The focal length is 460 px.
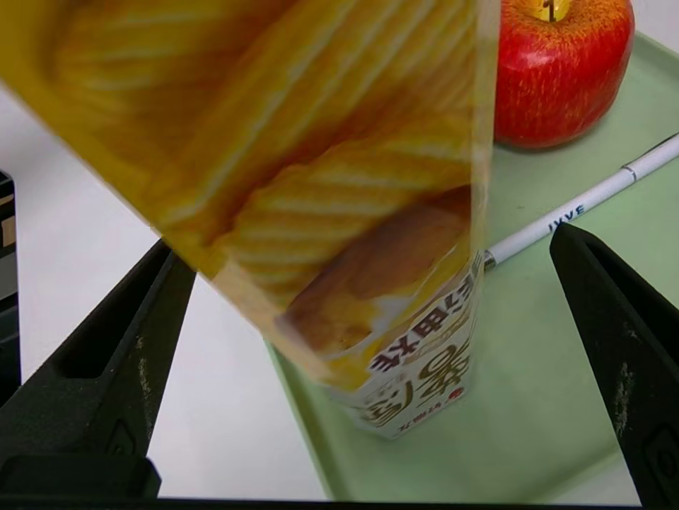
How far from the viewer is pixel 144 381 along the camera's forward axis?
0.089 m

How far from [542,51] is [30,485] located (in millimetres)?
239

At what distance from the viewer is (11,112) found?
0.404 m

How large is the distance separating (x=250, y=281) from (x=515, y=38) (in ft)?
0.657

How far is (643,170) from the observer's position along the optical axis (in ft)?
0.789

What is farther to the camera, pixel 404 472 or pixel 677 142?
pixel 677 142

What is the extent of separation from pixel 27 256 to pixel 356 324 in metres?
0.299

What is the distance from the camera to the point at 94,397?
0.072m

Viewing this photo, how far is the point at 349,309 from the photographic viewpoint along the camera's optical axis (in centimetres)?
9.3

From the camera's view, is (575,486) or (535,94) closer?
(575,486)

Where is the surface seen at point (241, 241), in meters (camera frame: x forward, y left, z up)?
(0.071, 0.015, 0.002)

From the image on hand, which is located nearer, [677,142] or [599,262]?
[599,262]

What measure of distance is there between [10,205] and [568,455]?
583 millimetres

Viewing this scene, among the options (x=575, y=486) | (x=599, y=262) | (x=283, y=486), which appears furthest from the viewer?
(x=283, y=486)

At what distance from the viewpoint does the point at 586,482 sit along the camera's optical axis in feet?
0.587

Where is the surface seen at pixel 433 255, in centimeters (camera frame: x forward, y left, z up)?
(9.2, -1.9, 0.0)

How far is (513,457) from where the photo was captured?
0.187 m

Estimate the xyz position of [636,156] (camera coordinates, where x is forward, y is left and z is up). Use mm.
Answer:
(255, -164, 54)

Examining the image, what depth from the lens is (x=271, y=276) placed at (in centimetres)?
7.8

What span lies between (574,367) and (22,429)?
203mm

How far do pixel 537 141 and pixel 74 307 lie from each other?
11.17 inches

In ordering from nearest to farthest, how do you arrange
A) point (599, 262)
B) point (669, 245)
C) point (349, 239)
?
point (349, 239) → point (599, 262) → point (669, 245)

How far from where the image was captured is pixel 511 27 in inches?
8.61
